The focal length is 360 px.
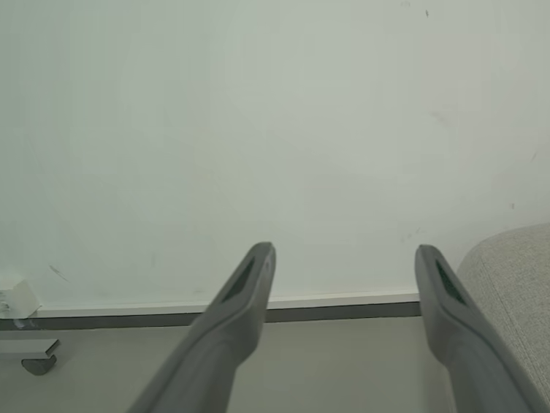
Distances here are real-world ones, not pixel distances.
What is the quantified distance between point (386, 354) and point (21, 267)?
89.7 centimetres

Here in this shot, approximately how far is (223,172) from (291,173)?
0.132 metres

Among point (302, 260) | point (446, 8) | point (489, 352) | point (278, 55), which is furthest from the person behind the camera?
point (302, 260)

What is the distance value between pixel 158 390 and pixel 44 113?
2.775 ft

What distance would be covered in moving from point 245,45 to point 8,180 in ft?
1.989

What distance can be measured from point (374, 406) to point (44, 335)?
85.8 cm

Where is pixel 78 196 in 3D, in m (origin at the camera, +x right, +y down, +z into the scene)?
(-0.408, -0.018, 0.840)

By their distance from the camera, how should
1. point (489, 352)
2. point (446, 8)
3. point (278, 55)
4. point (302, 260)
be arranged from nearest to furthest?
1. point (489, 352)
2. point (446, 8)
3. point (278, 55)
4. point (302, 260)

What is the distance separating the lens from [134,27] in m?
0.662

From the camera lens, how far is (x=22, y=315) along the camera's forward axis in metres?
0.978

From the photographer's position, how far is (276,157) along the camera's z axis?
2.256ft

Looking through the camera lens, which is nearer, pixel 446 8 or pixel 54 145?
pixel 446 8

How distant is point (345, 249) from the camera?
732 millimetres

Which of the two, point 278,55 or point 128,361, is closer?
point 278,55

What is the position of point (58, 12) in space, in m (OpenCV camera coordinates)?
(-0.362, -0.326, 0.686)

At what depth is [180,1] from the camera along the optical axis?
625 mm

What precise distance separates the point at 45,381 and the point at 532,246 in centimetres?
99.9

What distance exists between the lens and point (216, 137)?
27.69 inches

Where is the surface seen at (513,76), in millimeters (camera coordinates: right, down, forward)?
(379, -213, 519)

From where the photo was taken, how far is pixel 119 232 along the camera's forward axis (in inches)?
33.67

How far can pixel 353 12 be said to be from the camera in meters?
0.557

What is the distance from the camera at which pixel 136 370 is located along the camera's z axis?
818mm

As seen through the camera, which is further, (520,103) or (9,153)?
(9,153)
